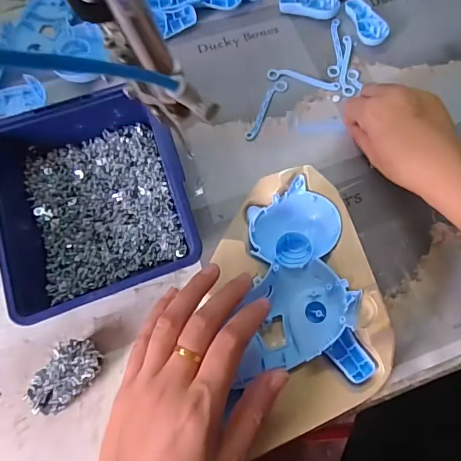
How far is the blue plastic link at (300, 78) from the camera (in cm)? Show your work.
Edge pixels: (267, 73), (339, 85)
Real size ≈ 8.0 cm
Apparent size = √((339 - 267)² + (85 - 73)²) = 73 px
Focal length ≈ 420 px
Depth = focal length × real size / apparent size = 420 × 8.0 / 73 = 46.0 cm
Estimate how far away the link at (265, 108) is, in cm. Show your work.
Edge pixels: (283, 80), (245, 140)
Real size ≈ 7.5 cm
Apparent size = √((283 - 245)² + (140 - 80)²) = 71 px
Depth = focal length × real size / apparent size = 420 × 7.5 / 71 = 44.4 cm
